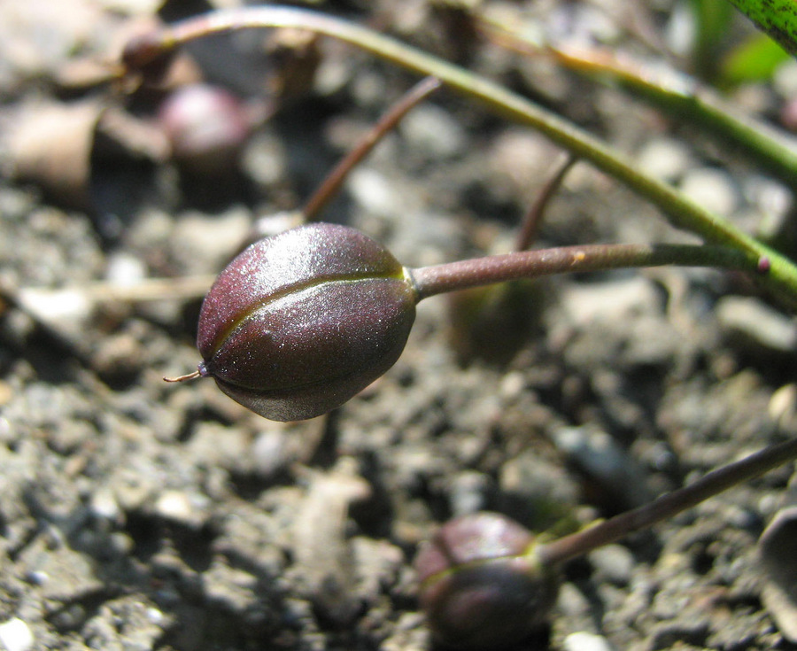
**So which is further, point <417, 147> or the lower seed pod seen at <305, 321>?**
Point <417, 147>.

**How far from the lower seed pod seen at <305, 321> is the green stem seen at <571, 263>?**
1.2 centimetres.

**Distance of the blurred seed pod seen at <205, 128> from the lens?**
6.7 centimetres.

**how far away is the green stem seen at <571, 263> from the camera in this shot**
4.9 centimetres.

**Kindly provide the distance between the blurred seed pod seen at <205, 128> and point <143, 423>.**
1.9 centimetres.

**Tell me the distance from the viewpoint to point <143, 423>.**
5.9 centimetres.

